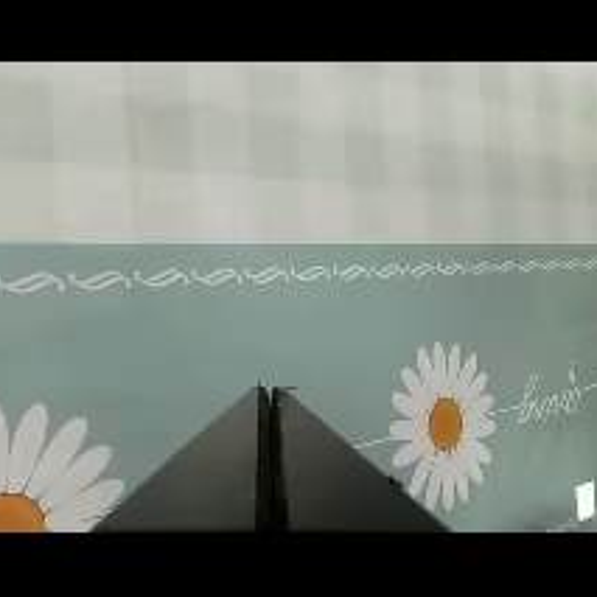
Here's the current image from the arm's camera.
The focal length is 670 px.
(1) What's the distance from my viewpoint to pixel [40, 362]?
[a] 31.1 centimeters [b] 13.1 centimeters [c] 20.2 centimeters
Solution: a
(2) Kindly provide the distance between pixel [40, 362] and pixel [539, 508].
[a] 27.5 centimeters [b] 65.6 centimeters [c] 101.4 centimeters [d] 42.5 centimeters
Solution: d
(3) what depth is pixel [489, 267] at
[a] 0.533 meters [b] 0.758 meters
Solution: a
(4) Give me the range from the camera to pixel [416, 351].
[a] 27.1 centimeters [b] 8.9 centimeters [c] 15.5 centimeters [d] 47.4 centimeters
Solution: d
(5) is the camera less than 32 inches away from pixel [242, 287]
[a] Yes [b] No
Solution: a
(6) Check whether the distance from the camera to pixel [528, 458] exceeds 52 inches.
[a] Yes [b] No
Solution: b
